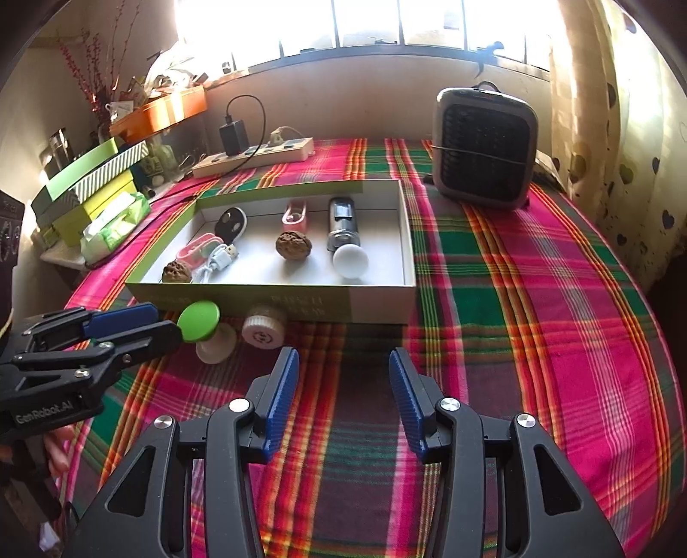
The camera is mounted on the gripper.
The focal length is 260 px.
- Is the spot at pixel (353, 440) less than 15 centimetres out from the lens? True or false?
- True
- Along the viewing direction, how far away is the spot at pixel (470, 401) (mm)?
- About 126 millimetres
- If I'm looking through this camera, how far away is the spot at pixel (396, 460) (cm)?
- About 11 centimetres
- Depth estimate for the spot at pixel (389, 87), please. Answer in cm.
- About 44 centimetres
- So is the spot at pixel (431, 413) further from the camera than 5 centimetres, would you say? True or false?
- True
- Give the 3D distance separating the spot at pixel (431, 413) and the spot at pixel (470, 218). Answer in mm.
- About 233 millimetres
